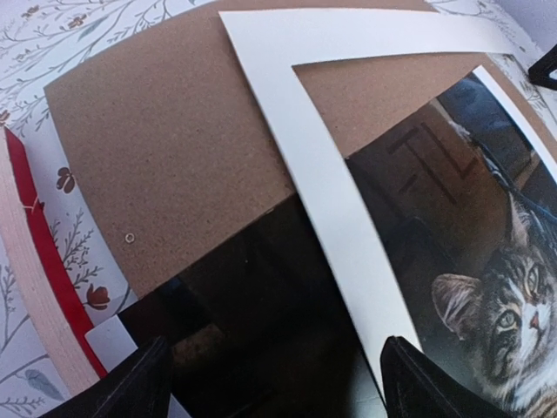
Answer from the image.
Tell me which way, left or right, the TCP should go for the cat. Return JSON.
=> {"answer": "right"}
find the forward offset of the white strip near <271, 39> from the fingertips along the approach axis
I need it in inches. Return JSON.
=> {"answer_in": 4.7}
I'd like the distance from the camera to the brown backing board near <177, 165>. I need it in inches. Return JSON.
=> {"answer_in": 4.9}
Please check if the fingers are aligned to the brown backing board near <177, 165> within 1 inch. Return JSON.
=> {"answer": false}
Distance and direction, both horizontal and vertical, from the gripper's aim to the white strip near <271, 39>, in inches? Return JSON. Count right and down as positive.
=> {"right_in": -0.1, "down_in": -4.2}
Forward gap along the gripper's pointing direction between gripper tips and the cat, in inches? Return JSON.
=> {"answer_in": 0.9}
